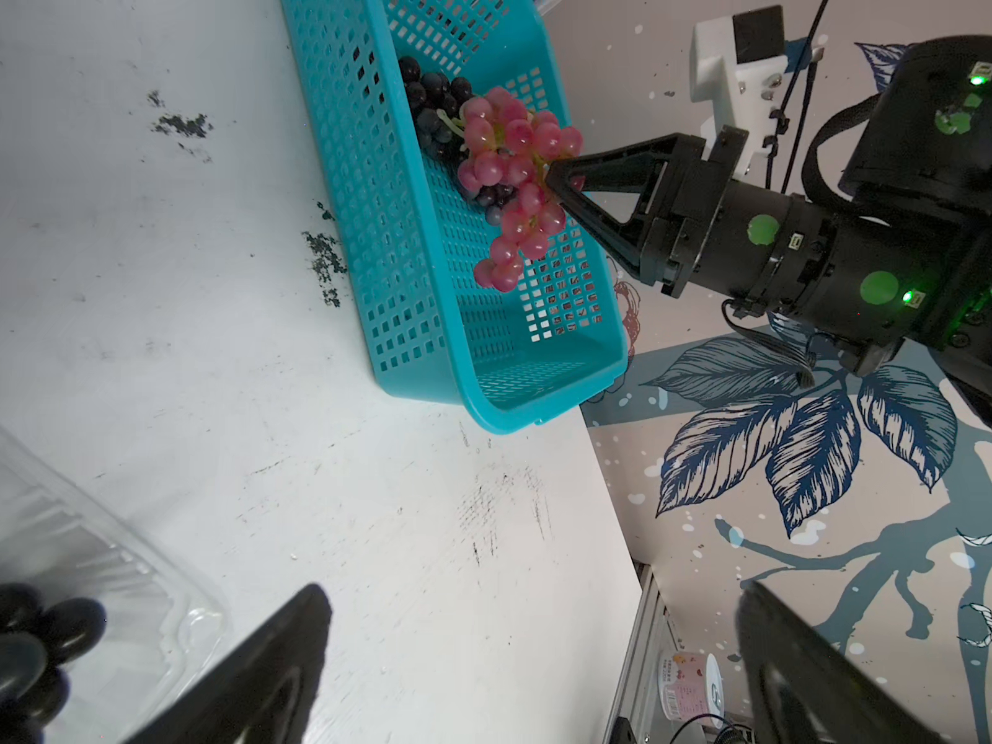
[request] how far ahead along the gripper direction is the turquoise basket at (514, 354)
Report lengths in cm. A rough figure will do.
[reply] approx. 33 cm
